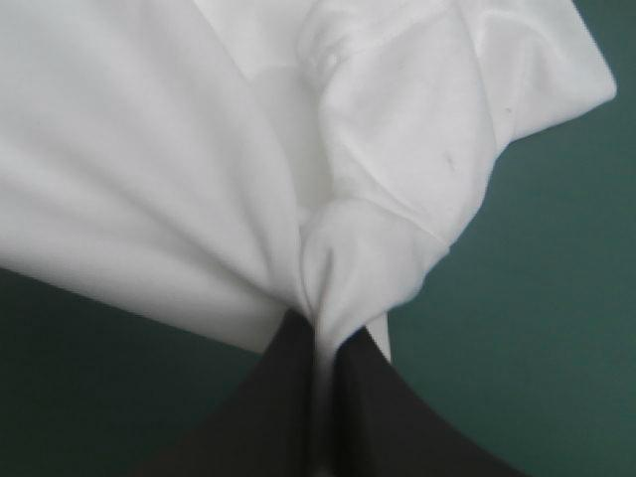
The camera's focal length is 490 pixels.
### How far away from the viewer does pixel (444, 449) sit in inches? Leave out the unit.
2.6

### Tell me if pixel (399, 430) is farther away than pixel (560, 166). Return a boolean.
False

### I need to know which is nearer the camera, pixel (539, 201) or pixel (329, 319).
pixel (329, 319)

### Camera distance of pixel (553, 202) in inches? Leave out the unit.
8.7

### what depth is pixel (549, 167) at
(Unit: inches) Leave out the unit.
8.7

